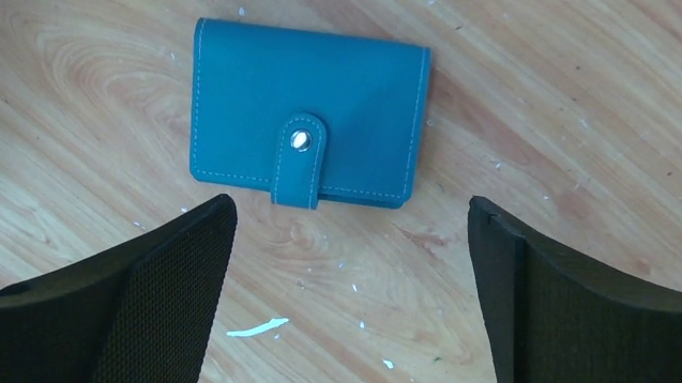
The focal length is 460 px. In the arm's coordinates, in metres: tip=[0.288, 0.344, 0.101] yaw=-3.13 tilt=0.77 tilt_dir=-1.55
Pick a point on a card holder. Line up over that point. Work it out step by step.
Card holder: pixel (308, 97)
Spot straight below the gripper: (358, 177)
Offset right in the image ~ -0.023 m
Offset up in the image ~ 0.036 m
Image right, in the arm's axes = (cos(yaw), sin(yaw)) = (cos(-3.13), sin(-3.13)) = (-1.000, -0.012)
Image up, in the arm's axes = (-sin(yaw), cos(yaw)) = (0.012, -1.000)
Move = offset right * image right + offset up * image up = -0.023 * (-1.000, -0.012) + 0.036 * (0.012, -1.000) = (0.023, -0.036) m
Target = tip + move = (0.288, 0.344) + (0.023, -0.036) = (0.311, 0.308) m
Length of the move = sqrt(0.023**2 + (-0.036)**2) = 0.043 m
Already lined up (within 0.02 m)? 0.043 >= 0.02, so no
